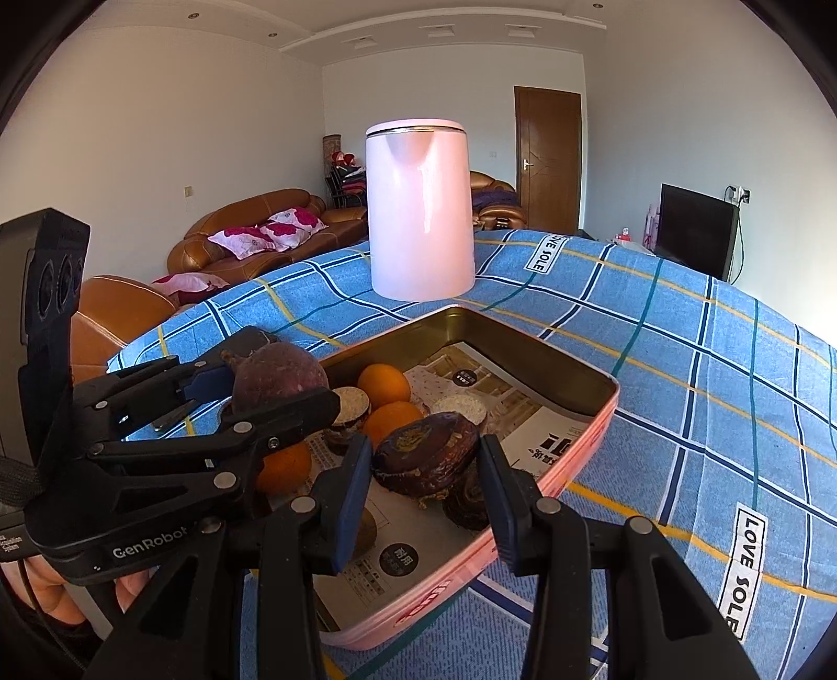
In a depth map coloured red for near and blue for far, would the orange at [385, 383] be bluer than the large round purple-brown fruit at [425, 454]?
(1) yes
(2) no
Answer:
1
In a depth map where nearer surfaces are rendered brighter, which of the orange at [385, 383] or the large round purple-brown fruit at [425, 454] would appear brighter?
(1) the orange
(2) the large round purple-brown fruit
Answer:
2
